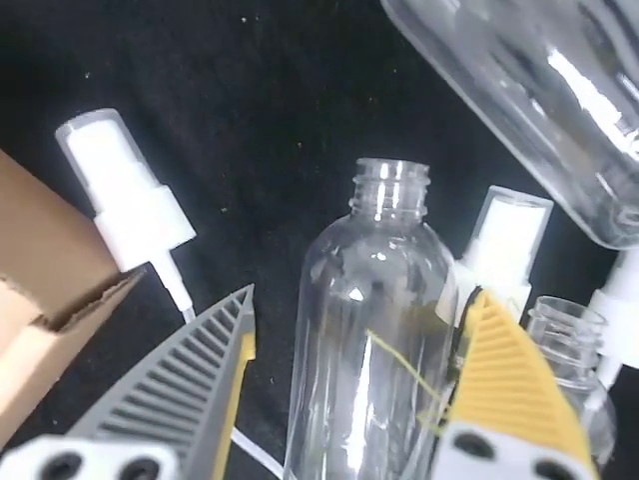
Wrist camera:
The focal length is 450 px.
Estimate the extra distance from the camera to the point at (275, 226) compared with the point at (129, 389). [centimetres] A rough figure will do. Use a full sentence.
The extra depth of the point at (275, 226) over the point at (129, 389) is 6cm.

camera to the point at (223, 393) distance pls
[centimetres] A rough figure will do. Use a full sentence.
The camera's distance to the point at (223, 393) comes out to 10cm.

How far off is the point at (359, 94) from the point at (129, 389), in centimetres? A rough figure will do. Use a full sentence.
The estimated distance from the point at (359, 94) to the point at (129, 389) is 10cm.

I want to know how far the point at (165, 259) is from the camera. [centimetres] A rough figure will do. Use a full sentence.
Along the camera's viewing axis, the point at (165, 259) is 14cm out.

